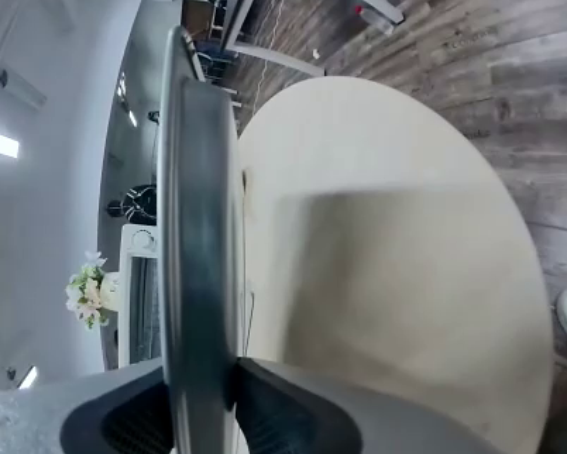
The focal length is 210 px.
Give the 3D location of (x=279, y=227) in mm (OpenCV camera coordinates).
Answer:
(-5, 1, 312)

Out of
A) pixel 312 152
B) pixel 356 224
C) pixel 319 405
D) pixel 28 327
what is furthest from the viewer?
pixel 28 327

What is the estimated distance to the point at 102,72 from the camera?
2.376m

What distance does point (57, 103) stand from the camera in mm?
1928

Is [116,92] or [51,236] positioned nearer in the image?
[51,236]

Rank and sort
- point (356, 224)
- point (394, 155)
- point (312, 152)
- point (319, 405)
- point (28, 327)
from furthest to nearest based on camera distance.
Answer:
point (28, 327)
point (312, 152)
point (356, 224)
point (394, 155)
point (319, 405)

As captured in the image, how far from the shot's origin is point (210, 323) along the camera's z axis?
2.93 inches

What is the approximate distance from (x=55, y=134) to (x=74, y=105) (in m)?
0.582

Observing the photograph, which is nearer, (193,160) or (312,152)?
(193,160)

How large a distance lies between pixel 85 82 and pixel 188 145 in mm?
4443

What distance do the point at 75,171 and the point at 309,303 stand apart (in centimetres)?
399.2

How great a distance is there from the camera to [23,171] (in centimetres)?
163.4

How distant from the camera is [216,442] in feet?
0.225

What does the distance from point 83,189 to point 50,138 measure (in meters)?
1.046

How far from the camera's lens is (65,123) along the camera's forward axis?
2113 mm

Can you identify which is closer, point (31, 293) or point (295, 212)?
point (295, 212)

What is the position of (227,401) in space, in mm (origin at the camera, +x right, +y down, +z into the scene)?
(-21, 81, 78)

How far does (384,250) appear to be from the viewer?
0.159m

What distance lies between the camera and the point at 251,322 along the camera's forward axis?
0.336m

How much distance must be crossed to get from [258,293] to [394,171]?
0.259 m

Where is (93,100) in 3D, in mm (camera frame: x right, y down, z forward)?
(-2859, -2244, 2366)

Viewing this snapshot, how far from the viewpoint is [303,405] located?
5.9cm

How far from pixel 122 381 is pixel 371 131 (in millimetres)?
227
